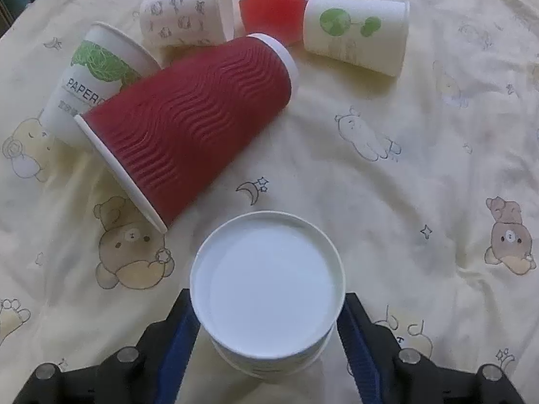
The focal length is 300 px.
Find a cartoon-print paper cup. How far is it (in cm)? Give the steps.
Position in the image: (266, 276)
Edge pixels: (193, 263), (335, 321)
Size in pixels = √((335 − 193)² + (321 − 263)²) = 153 px
Physical size ≈ 5.2 cm
Depth = focal length × physical size ÷ size in pixels = 300 × 5.2 ÷ 153 = 10.2 cm
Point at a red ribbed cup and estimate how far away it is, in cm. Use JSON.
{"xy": [170, 132], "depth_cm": 13.3}
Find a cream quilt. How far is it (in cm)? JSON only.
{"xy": [478, 191], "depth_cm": 19.9}
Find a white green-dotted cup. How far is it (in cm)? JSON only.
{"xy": [109, 60], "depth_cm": 15.4}
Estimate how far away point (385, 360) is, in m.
0.075
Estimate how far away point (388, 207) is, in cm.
18.7
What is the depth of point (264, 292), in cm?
9.5
